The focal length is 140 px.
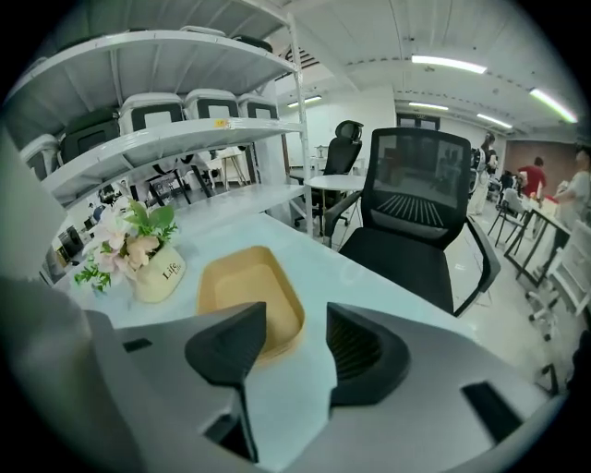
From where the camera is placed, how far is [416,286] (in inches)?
14.23

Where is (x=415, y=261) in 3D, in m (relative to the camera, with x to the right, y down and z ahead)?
(0.485, 0.110, 0.456)

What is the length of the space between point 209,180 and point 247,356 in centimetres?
473.5

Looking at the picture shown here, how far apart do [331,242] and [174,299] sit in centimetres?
47.6

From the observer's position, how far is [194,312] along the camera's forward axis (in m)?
0.179

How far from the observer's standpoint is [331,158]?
1058 mm

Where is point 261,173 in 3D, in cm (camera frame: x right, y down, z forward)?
(-32.3, -59.8, 127.1)

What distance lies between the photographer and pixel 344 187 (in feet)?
2.187

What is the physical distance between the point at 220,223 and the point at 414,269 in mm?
818

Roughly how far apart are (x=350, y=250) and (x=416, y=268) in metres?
0.278

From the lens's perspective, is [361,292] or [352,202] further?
[352,202]

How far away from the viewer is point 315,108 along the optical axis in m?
3.538

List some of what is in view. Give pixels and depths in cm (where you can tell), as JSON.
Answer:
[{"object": "flower pot", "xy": [152, 269]}, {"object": "black office chair", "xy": [420, 200], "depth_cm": 49.1}, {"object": "tan oblong container", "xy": [247, 298], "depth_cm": 18.9}]

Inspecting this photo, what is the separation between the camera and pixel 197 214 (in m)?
0.679

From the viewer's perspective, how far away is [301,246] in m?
0.299

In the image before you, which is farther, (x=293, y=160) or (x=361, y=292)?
(x=293, y=160)

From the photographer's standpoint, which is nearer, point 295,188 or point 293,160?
point 295,188

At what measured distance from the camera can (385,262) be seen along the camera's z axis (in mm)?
481
